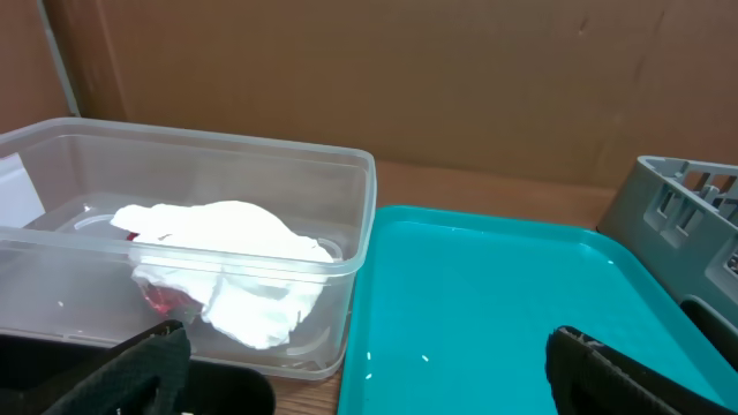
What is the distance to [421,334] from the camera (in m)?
0.306

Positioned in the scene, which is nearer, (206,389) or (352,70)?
(206,389)

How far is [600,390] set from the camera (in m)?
0.075

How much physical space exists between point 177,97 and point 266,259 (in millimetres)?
532

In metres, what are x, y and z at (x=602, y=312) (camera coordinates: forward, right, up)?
(0.352, 0.219, -0.099)

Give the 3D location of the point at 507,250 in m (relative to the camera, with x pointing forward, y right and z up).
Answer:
(0.424, 0.155, -0.048)

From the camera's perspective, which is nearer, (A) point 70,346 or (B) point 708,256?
(A) point 70,346

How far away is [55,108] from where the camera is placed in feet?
2.104

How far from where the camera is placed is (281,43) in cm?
55.7

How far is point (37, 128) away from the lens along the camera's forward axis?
33.8 centimetres

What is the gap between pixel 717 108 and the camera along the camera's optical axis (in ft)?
1.779

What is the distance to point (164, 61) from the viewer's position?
0.593 meters

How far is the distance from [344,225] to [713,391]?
0.344 m

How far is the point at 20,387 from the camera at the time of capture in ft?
0.781

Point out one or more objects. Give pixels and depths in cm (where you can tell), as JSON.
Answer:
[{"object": "teal serving tray", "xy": [496, 301], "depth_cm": 35.0}, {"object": "brown cardboard wall", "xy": [404, 81], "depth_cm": 56.6}, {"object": "crumpled white napkin", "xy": [232, 247]}, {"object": "clear tub", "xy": [352, 219]}, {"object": "red sauce packet", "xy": [163, 299], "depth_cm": 25.2}]

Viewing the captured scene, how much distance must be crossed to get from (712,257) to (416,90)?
0.403 meters

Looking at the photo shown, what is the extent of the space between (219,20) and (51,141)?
306mm

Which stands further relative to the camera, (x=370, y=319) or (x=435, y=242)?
(x=435, y=242)
